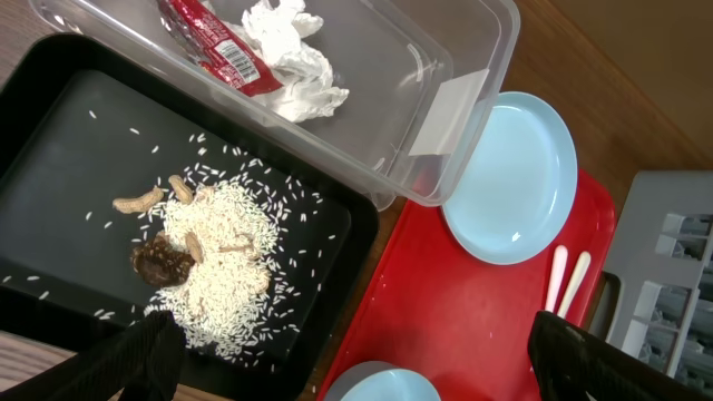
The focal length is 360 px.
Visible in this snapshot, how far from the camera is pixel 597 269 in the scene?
465 millimetres

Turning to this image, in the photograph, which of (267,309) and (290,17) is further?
(267,309)

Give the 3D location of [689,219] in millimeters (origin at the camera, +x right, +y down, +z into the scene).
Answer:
(407, 22, 439)

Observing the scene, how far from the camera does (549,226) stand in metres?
0.42

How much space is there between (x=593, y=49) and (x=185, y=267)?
0.55 metres

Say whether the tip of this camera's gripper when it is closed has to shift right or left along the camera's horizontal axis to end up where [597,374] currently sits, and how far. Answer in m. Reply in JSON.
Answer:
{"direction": "right", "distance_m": 0.047}

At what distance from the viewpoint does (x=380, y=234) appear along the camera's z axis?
0.36 m

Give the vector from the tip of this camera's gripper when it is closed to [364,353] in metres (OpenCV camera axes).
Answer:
(0.008, 0.114, 0.256)

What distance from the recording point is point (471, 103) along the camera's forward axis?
0.29 m

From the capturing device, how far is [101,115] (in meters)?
0.27

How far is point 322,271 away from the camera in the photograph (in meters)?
0.33

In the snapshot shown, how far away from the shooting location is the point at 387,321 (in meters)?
0.36

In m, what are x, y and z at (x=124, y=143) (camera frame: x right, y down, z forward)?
(-0.177, -0.044, 0.271)

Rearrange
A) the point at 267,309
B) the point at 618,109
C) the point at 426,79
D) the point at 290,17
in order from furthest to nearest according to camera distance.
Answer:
the point at 618,109, the point at 426,79, the point at 267,309, the point at 290,17

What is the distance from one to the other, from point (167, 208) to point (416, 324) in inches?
10.19

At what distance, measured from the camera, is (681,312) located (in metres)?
0.40

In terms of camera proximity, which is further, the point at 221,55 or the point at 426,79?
the point at 426,79

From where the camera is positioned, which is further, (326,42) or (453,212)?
(453,212)

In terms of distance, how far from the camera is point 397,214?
0.36 meters

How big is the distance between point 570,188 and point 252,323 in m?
0.37

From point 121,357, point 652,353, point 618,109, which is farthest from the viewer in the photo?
point 618,109

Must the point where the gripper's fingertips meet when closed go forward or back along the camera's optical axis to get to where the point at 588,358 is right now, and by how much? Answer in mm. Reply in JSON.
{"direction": "back", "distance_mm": 24}

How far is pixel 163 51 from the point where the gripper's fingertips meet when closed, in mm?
187

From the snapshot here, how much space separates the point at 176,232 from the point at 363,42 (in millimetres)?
239

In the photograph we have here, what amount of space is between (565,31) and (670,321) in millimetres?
368

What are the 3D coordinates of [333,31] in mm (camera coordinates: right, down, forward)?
(-22, -158, 335)

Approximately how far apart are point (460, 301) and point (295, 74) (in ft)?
0.94
